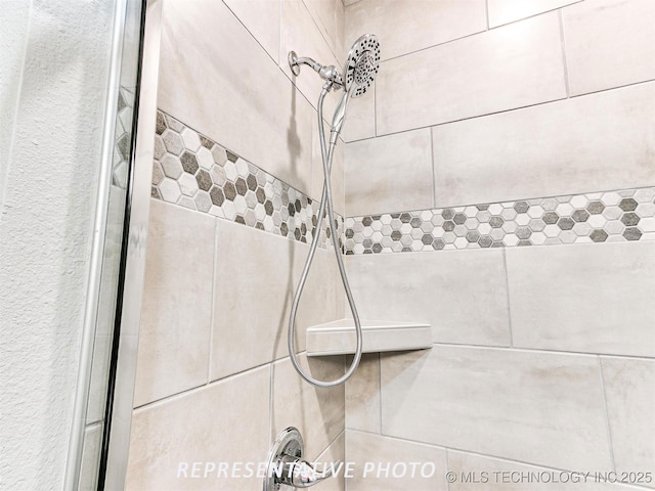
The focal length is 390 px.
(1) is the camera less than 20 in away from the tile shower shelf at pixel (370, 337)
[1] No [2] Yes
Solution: 1
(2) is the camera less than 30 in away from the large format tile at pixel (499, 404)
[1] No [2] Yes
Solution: 1
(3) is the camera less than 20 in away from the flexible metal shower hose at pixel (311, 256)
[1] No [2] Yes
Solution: 1
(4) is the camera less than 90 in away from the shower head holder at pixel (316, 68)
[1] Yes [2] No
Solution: 1
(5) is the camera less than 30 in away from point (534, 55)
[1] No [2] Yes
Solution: 1
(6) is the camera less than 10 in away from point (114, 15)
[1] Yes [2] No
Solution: 2
